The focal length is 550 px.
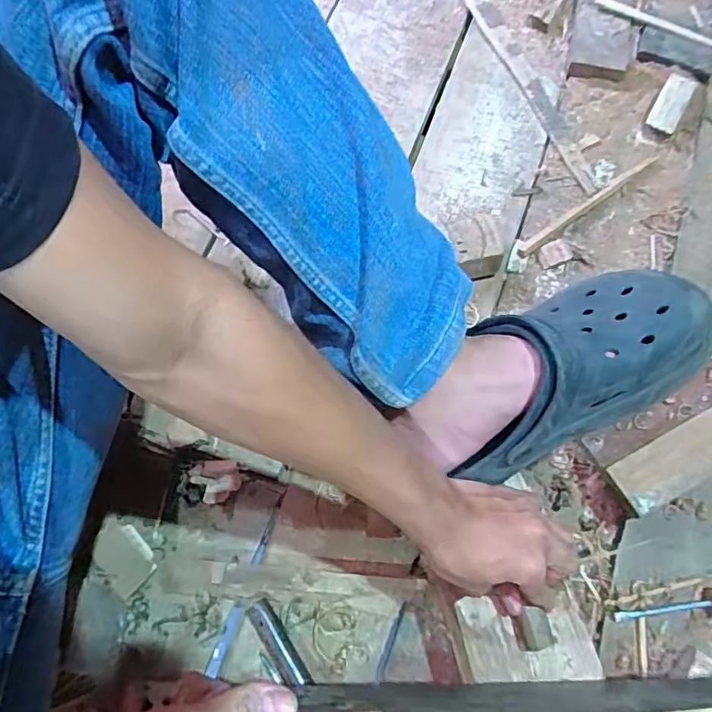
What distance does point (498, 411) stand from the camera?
399mm

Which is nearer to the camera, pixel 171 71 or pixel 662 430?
pixel 171 71

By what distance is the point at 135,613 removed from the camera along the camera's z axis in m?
0.530

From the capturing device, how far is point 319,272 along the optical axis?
0.346 m

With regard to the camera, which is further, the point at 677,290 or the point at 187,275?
the point at 677,290

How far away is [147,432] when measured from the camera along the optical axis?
0.591 metres

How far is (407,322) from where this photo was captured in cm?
36.9

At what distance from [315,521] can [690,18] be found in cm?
82.4

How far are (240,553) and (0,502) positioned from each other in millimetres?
276

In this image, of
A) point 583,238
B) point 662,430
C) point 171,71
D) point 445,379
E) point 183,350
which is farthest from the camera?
point 583,238

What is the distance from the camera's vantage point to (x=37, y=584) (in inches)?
13.41

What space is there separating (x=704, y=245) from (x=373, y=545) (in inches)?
20.72

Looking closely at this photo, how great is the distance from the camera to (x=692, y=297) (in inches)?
15.62

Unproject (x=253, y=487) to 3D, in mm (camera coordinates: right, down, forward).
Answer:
(-105, 135, 570)

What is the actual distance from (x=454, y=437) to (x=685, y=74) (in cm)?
64.5

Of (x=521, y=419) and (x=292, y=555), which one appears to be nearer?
(x=521, y=419)

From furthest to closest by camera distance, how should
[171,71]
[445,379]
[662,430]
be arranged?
[662,430]
[445,379]
[171,71]

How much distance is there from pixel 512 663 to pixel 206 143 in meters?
0.428

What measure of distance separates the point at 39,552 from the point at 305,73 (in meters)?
0.325

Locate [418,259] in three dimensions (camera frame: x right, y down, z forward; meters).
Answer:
(0.043, -0.066, 0.379)

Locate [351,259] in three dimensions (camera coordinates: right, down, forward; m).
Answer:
(-0.003, -0.061, 0.352)

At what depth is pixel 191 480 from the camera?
1.860 ft

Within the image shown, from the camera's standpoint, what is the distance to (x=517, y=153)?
0.702m
